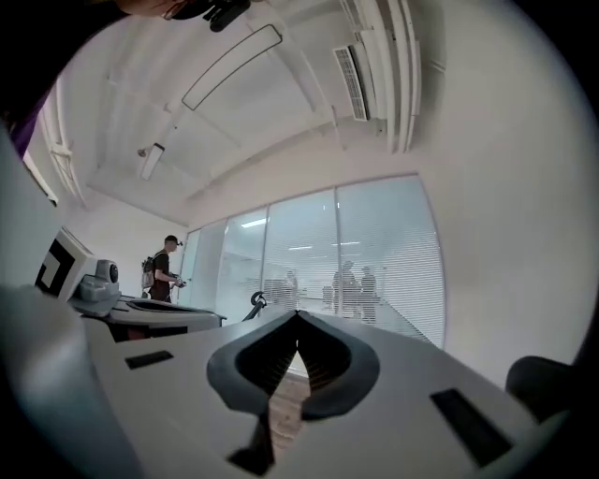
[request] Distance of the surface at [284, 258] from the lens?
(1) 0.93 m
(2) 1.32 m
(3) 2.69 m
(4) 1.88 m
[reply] 4
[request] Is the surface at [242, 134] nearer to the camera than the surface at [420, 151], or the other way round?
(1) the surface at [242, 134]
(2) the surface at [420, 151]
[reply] 2
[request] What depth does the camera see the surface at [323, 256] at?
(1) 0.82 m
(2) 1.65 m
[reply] 2
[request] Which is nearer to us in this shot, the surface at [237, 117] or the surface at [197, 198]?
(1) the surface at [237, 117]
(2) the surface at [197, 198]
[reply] 1
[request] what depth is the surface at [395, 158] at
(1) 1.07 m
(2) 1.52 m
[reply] 2
